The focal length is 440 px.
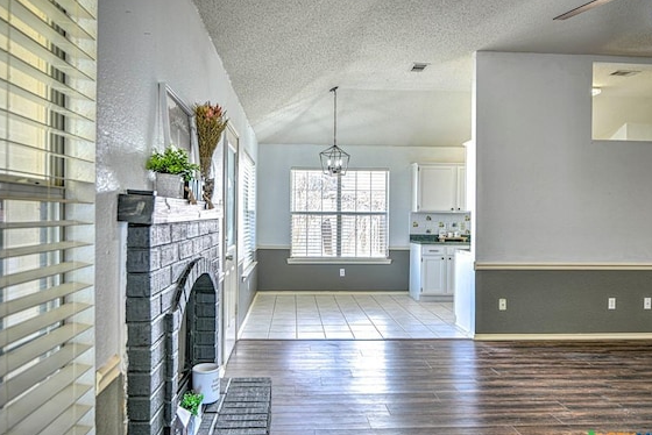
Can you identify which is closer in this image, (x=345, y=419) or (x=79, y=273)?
(x=79, y=273)

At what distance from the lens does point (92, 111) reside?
45.2 inches

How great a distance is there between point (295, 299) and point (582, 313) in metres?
3.96

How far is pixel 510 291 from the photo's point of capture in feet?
16.3

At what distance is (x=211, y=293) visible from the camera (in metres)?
2.76

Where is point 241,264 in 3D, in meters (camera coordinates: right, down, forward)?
(-1.02, 0.57, 5.35)

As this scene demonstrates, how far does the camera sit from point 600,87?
607 centimetres

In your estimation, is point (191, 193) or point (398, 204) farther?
point (398, 204)

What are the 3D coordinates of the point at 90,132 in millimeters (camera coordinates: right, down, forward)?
(-624, -226, 1154)

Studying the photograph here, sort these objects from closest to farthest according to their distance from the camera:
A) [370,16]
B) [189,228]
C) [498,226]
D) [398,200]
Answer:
[189,228] → [370,16] → [498,226] → [398,200]

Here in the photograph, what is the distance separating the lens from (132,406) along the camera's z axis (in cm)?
157

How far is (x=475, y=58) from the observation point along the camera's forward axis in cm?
492

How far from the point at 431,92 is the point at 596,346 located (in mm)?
3849

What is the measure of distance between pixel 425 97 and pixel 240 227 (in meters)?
3.41

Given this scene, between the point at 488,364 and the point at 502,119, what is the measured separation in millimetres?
2586

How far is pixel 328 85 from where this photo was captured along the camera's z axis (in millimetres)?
5748

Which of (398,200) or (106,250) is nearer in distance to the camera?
(106,250)

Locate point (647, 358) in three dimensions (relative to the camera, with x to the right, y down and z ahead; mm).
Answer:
(3061, 1347, 4353)

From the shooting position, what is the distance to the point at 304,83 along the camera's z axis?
5016 millimetres

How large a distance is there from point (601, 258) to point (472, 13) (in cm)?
311

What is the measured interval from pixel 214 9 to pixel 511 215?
3685 mm

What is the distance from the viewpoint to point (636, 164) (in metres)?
5.07

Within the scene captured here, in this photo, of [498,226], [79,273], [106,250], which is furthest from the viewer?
[498,226]
